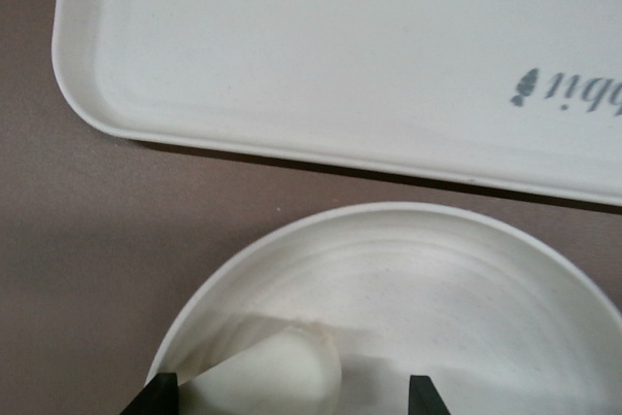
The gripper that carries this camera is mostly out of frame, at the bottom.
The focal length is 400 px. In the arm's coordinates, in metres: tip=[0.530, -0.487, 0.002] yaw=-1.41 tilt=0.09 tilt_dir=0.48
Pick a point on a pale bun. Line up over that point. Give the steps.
Pale bun: at (265, 410)
Going straight down, the gripper lands at: (293, 399)
Error right in the image ~ -0.007 m
Error up in the image ~ 0.005 m, ignoring height (the point only appears below the landing spot because of the viewpoint)
Image right, in the arm's axes = (cos(yaw), sin(yaw)) = (cos(-1.41), sin(-1.41)) = (0.160, -0.987)
Image up, in the arm's axes = (-sin(yaw), cos(yaw)) = (0.987, 0.160)
Move = error right * image right + error up * image up = -0.007 * (0.160, -0.987) + 0.005 * (0.987, 0.160) = (0.004, 0.008) m
Goal = tip + move = (0.530, -0.487) + (0.004, 0.008) = (0.534, -0.479) m
Length of the move = sqrt(0.004**2 + 0.008**2) = 0.009 m
Lined up before the move (within 0.02 m)? 0.009 < 0.02, so yes
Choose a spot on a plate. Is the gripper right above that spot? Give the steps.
Plate: at (480, 307)
Going straight down, the gripper lands at: (293, 399)
Error right in the image ~ 0.079 m
Error up in the image ~ 0.036 m
Image right, in the arm's axes = (cos(yaw), sin(yaw)) = (cos(-1.41), sin(-1.41)) = (0.160, -0.987)
Image up, in the arm's axes = (-sin(yaw), cos(yaw)) = (0.987, 0.160)
Move = error right * image right + error up * image up = 0.079 * (0.160, -0.987) + 0.036 * (0.987, 0.160) = (0.048, -0.072) m
Goal = tip + move = (0.530, -0.487) + (0.048, -0.072) = (0.578, -0.559) m
Length of the move = sqrt(0.048**2 + (-0.072)**2) = 0.087 m
Lined up (within 0.02 m)? 0.087 >= 0.02, so no
